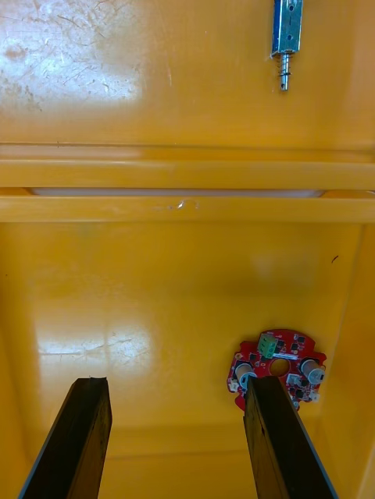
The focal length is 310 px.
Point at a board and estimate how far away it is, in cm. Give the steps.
Position in the image: (276, 366)
Edges: (229, 370), (324, 368)
Size in the image = sqrt((324 - 229)^2 + (370 - 368)^2) = 95 px
Actual size ≈ 8.6 cm
Distance = focal length * actual size / size in the image = 310 * 8.6 / 95 = 28.1 cm
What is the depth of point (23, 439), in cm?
29.5
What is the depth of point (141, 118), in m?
0.211
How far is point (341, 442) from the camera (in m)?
0.292
